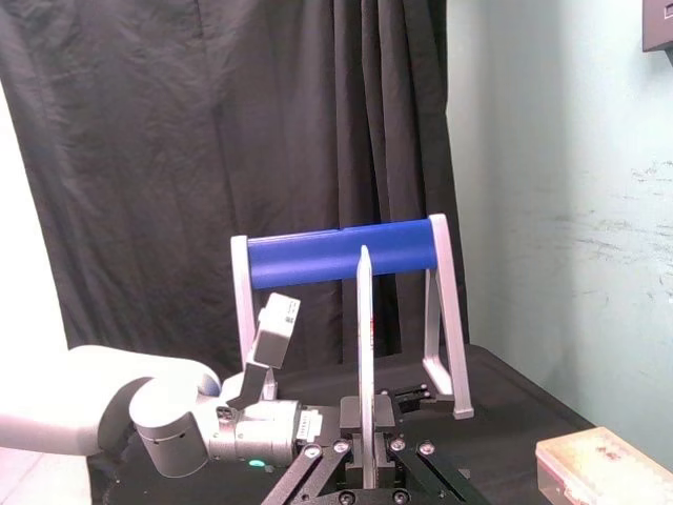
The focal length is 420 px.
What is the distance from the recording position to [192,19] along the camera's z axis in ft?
3.858

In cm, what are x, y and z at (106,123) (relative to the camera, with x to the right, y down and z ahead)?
(-69.8, -40.5, 122.6)

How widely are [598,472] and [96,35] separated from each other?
1511 millimetres

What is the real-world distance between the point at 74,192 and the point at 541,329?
139.6 centimetres

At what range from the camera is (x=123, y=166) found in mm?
1242

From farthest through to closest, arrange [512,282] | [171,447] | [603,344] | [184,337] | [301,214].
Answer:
[184,337] > [301,214] > [512,282] > [603,344] > [171,447]

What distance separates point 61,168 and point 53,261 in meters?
0.292

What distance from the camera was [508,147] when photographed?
1.057 m

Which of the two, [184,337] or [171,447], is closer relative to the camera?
[171,447]

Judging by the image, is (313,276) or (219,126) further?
(219,126)

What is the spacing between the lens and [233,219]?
1.251m

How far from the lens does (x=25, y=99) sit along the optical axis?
1.223 meters

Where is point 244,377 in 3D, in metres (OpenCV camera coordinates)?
(-0.077, 0.094, 0.329)

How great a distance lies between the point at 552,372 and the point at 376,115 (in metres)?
0.763

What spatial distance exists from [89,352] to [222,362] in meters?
0.933

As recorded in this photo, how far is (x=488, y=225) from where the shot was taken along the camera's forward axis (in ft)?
3.973

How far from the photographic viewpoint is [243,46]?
1.169 m

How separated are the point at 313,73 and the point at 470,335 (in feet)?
3.200

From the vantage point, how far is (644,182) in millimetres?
701

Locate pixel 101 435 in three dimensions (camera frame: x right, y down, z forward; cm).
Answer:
(-22.0, 16.2, 37.7)

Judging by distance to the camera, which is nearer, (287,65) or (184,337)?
(287,65)

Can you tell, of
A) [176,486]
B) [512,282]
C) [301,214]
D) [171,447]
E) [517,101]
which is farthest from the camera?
[301,214]

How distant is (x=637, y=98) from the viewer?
689 mm
